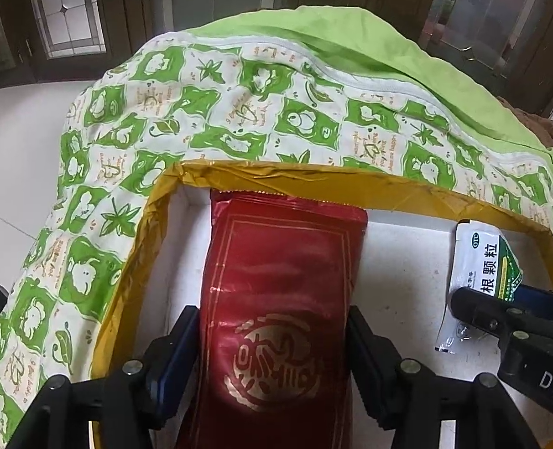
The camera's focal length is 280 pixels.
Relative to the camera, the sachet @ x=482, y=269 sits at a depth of 0.14 meters.
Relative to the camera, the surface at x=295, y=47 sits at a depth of 0.20 meters.
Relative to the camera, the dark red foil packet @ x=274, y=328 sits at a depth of 0.10 meters.
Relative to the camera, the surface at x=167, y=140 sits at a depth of 0.17 meters.
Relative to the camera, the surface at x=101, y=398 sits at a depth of 0.06 meters.
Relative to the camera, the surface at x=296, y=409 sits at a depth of 0.09 meters.
